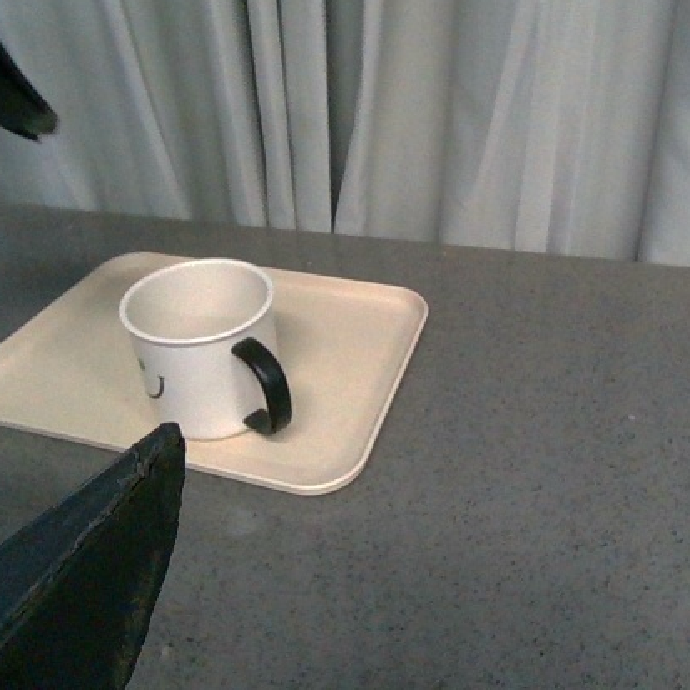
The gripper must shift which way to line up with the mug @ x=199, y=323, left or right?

left

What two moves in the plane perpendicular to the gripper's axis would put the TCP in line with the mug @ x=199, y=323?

left 16.0 cm, then down 19.0 cm

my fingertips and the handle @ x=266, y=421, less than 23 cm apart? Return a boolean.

false

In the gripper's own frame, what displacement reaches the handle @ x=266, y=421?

left 10.0 cm, then down 21.6 cm, then forward 25.6 cm

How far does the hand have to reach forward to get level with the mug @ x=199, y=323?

33.4 cm

